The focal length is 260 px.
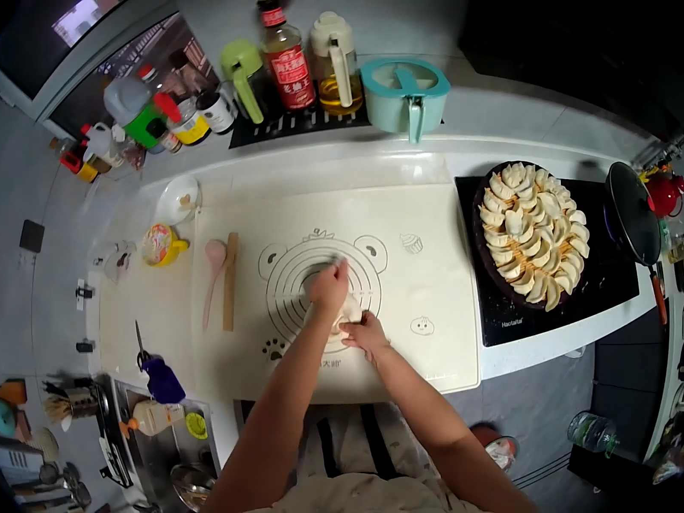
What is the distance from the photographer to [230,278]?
60.2 cm

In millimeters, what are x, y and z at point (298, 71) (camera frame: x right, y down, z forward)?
(-68, -295, 341)

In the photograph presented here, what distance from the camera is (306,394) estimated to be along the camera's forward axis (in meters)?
0.344

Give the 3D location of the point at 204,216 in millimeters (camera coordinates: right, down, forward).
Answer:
(-388, -113, 668)

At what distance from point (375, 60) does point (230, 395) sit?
0.786 m

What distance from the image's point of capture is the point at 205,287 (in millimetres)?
614

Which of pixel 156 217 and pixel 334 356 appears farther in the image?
pixel 156 217

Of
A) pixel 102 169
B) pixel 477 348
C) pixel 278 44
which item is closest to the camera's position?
pixel 278 44

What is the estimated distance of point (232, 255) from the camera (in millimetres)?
609

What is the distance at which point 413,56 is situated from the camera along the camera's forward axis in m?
0.365

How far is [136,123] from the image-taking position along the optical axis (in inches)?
17.57

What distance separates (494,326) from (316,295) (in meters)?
0.419

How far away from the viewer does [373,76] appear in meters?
0.352

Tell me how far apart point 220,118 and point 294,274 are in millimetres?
415

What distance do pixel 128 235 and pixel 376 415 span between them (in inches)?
37.48

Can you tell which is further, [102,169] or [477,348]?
[102,169]

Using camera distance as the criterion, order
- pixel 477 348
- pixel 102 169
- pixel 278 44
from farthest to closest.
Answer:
pixel 102 169, pixel 477 348, pixel 278 44

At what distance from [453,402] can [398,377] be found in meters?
1.206

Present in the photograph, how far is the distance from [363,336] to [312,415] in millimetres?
371

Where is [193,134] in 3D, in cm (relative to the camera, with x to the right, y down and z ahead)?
(-36.5, -30.3, 52.4)

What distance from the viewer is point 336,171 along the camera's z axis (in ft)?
2.194

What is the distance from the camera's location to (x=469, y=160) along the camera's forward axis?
0.621m
